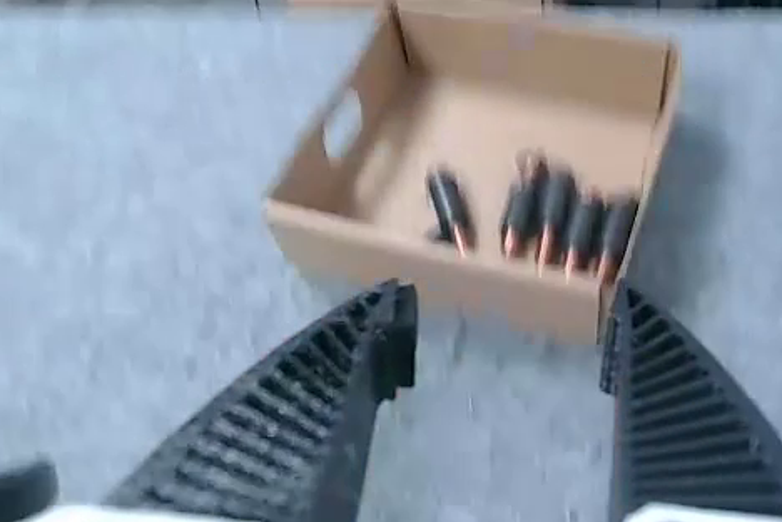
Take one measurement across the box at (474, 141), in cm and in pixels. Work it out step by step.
True span ~ 18.9 cm
Edges: (431, 305), (510, 5)
Span in pixels = sqrt((510 - 431)**2 + (305 - 5)**2) = 310 px
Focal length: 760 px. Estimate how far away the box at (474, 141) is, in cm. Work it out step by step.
Depth = focal length * true span / span in pixels = 760 * 18.9 / 310 = 46.3 cm
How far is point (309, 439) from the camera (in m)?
0.092
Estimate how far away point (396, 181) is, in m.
0.468
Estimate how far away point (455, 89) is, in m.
0.506
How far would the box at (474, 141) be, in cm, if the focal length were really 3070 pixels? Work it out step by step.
Depth = focal length * true span / span in pixels = 3070 * 18.9 / 310 = 187.2 cm
